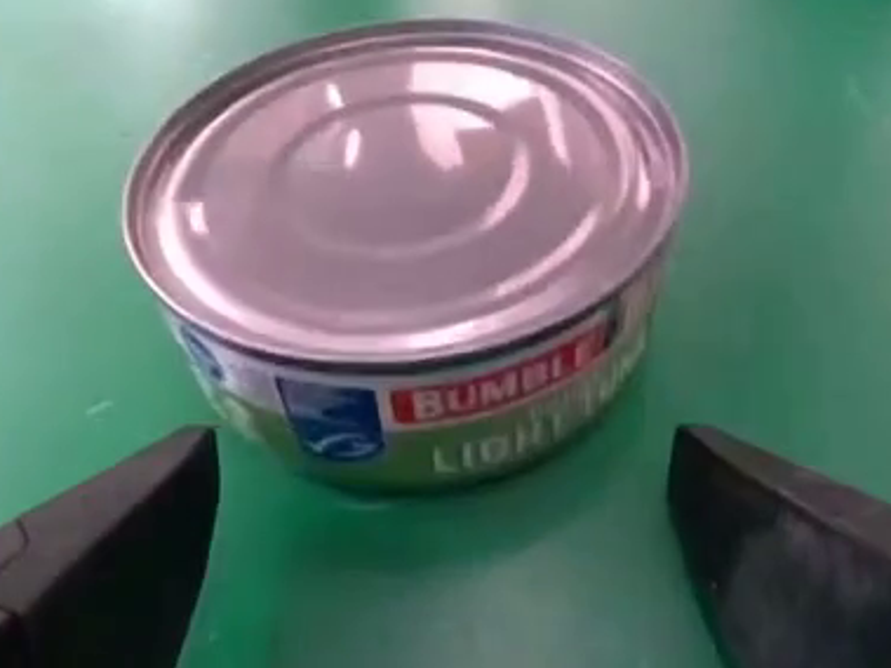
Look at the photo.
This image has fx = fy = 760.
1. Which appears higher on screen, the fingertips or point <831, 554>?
the fingertips
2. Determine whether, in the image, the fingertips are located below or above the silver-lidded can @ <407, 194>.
below
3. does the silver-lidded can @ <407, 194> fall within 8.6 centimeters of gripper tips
yes
